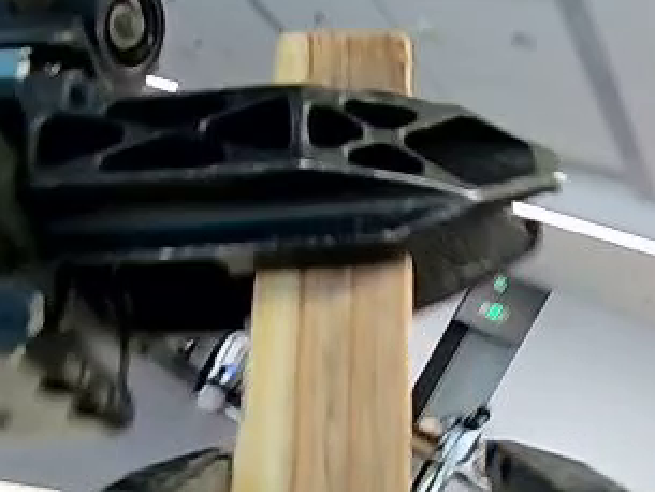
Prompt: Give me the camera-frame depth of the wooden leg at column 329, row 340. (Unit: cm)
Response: 10.4

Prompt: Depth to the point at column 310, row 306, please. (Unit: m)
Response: 0.106

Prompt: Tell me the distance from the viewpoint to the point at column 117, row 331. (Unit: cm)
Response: 12.5

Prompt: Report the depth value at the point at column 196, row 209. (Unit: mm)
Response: 112

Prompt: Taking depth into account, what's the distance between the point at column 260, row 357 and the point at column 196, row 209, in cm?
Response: 2.6

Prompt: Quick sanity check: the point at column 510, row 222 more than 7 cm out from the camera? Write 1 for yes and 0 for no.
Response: 1

